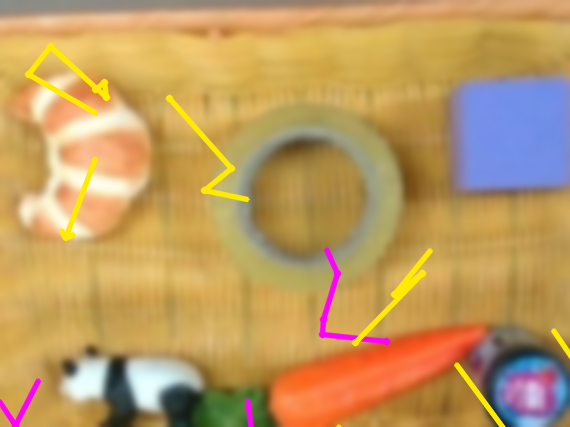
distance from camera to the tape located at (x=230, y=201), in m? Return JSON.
{"estimate_m": 0.535}
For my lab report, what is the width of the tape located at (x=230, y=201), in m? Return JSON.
{"estimate_m": 0.113}
